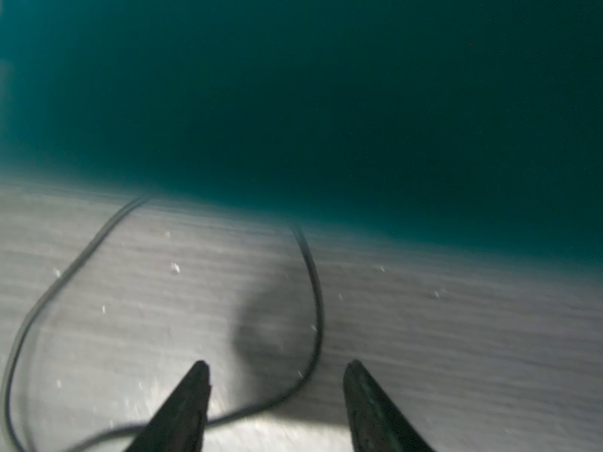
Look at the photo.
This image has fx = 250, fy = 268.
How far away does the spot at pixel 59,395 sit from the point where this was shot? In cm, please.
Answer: 10.7 centimetres.
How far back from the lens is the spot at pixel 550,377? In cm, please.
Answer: 10.6 centimetres.
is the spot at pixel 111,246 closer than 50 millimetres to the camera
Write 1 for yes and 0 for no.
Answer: 0
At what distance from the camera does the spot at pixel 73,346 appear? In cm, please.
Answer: 10.9 centimetres.
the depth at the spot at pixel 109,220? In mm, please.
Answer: 112 millimetres.
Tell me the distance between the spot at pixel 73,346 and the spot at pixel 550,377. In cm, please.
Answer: 20.2 centimetres.
